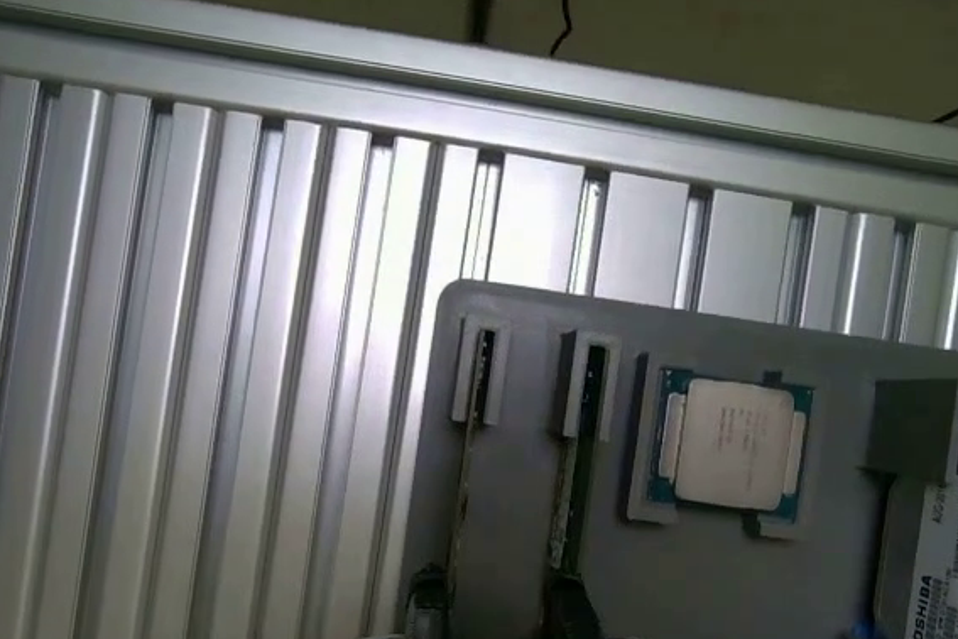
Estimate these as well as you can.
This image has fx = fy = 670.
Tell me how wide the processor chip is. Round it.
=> ~0.05m
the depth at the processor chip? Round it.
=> ~0.22m
